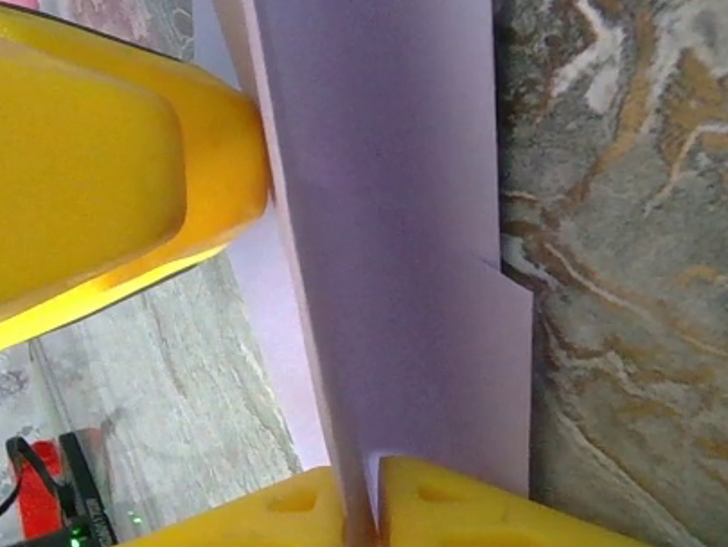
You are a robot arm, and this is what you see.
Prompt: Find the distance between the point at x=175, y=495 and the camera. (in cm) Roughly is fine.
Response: approx. 24 centimeters

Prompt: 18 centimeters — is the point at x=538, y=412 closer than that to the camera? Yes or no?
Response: yes

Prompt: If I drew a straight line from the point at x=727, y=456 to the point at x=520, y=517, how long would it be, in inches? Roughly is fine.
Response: approx. 1 inch

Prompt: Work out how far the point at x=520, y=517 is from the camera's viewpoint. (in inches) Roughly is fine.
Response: approx. 3 inches

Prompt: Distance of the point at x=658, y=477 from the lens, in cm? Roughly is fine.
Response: approx. 7 centimeters

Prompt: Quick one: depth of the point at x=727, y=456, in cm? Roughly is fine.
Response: approx. 6 centimeters

